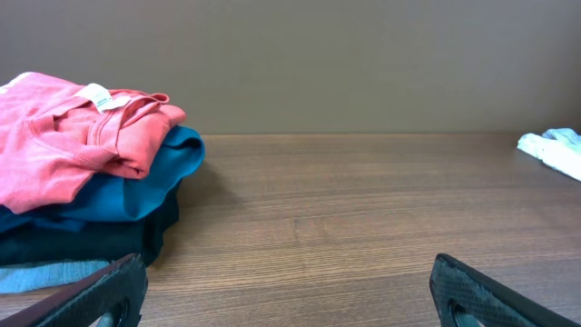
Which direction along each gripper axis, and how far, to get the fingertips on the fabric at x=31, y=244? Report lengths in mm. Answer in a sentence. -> The fingertips will meet the fabric at x=31, y=244 after a gripper-frame move of 222mm to the left, 100mm down and 123mm forward.
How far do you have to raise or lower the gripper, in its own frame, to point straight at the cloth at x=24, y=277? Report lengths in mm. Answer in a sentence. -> The up/down offset of the cloth at x=24, y=277 from the tool axis, in the tool frame, is 140mm down.
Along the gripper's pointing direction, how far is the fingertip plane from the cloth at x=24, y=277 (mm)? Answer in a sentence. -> The approach depth from the fingertips to the cloth at x=24, y=277 is about 125mm.
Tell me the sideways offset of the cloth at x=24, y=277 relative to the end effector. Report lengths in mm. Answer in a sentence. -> The arm's lateral step to align the jaws with the cloth at x=24, y=277 is 245mm to the left.
